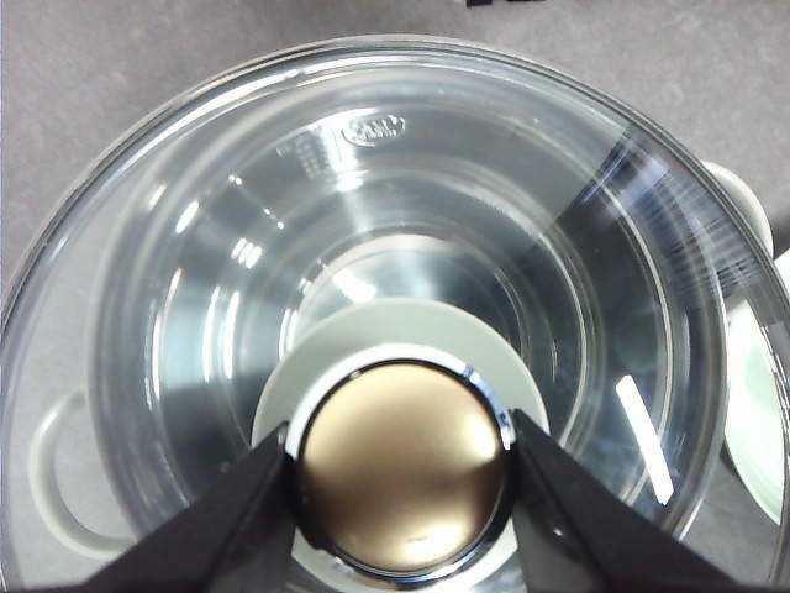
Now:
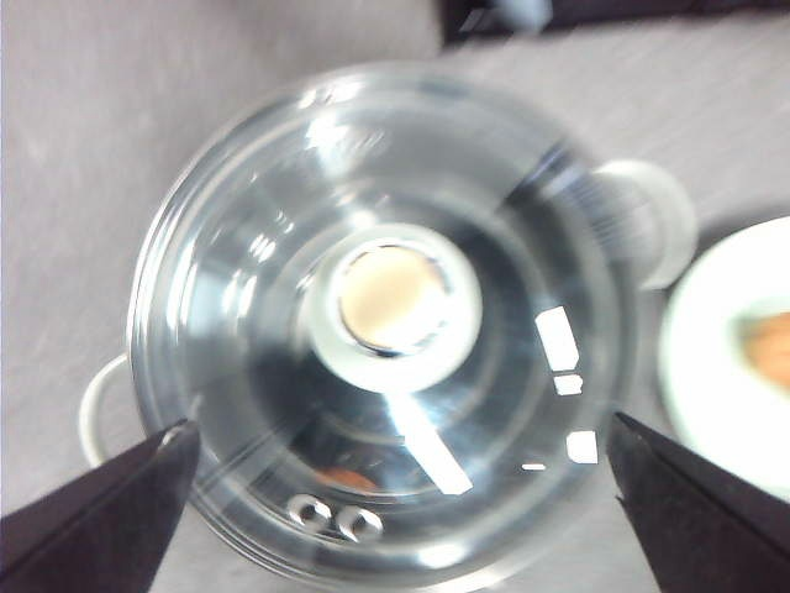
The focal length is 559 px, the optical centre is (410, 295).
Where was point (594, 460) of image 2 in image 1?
hidden
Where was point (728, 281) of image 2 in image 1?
out of view
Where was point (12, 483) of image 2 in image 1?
out of view
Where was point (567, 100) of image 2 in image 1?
[624, 69]
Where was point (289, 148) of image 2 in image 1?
[279, 132]
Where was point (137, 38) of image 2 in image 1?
out of view
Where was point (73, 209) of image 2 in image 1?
[33, 181]
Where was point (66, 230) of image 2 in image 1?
[25, 206]
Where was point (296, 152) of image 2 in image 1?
[289, 136]
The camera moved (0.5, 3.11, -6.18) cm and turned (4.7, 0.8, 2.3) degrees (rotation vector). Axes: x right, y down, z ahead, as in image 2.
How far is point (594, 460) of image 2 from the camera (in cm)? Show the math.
Match in image 1: hidden, so can't triangulate
Depth: about 25.8 cm
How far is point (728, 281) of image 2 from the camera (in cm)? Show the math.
Match in image 1: out of view, so can't triangulate
Depth: about 41.0 cm
